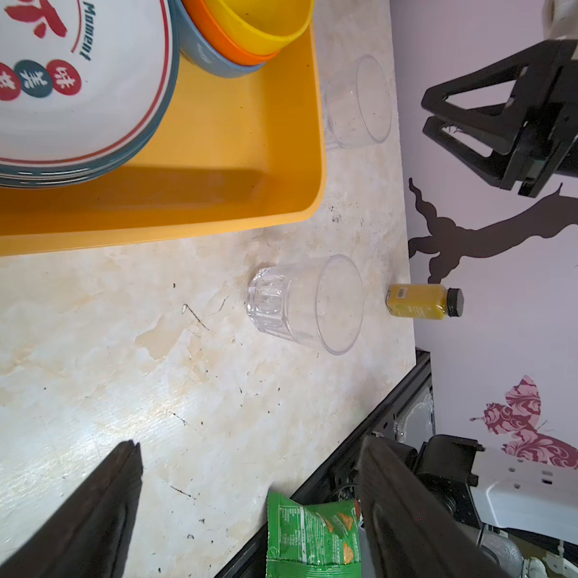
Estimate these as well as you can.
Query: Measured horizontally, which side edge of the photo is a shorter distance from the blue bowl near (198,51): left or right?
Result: left
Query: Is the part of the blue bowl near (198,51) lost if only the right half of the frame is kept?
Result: yes
